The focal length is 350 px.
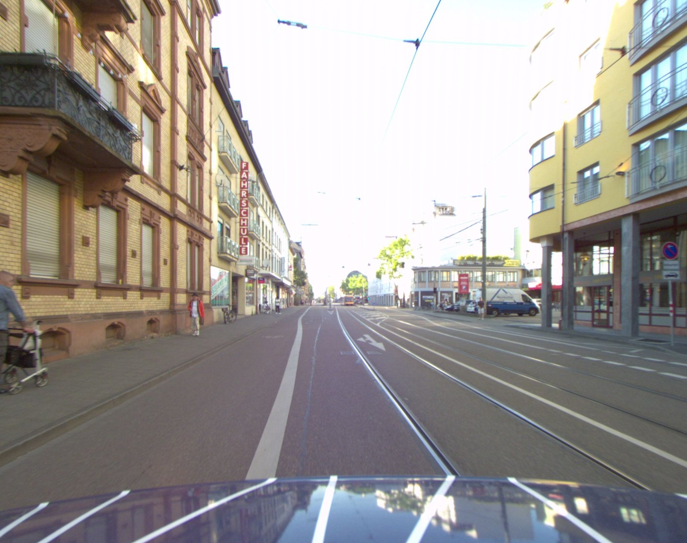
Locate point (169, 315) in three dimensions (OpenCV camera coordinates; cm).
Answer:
(-663, 170, 1280)

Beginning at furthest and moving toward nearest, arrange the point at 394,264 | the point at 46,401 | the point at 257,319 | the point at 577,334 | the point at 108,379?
the point at 394,264 > the point at 257,319 > the point at 577,334 > the point at 108,379 > the point at 46,401

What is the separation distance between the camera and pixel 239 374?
772cm

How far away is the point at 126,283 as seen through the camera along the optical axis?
1007 centimetres

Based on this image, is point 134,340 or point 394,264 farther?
point 394,264

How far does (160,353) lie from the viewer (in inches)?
377

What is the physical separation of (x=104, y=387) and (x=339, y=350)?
6635 mm

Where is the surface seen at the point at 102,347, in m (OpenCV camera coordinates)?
(-6.25, 1.98, 8.62)

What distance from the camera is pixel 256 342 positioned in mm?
13506

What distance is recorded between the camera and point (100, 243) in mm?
9290

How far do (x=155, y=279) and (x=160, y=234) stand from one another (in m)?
1.66

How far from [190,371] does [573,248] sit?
18215 millimetres

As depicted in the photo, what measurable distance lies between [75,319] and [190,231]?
25.0 ft

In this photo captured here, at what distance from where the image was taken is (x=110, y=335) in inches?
370

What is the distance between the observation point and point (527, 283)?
2088 inches

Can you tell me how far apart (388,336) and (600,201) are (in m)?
10.9

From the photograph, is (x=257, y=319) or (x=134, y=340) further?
(x=257, y=319)

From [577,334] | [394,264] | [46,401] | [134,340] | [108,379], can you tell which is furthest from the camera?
[394,264]

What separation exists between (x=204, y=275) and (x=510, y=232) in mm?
56349

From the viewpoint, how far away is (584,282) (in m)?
20.3

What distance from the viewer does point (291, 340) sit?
46.0ft

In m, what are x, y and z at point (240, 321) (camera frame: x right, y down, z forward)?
(-7.01, 3.40, 22.92)

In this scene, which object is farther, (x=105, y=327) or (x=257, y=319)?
(x=257, y=319)
